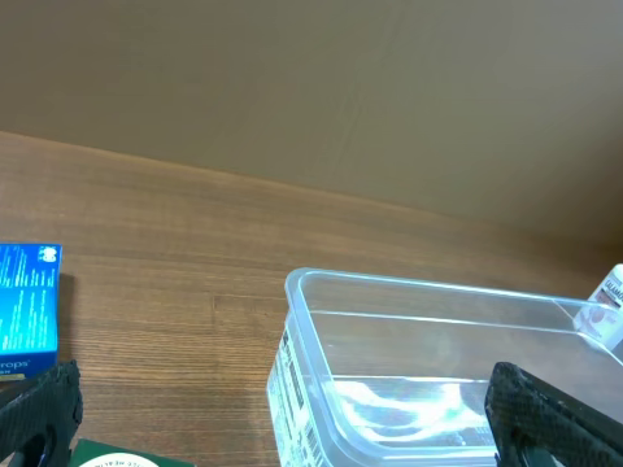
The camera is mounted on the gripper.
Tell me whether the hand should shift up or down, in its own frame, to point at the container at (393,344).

down

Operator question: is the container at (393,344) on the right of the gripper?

yes

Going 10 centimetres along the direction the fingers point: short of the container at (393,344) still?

yes

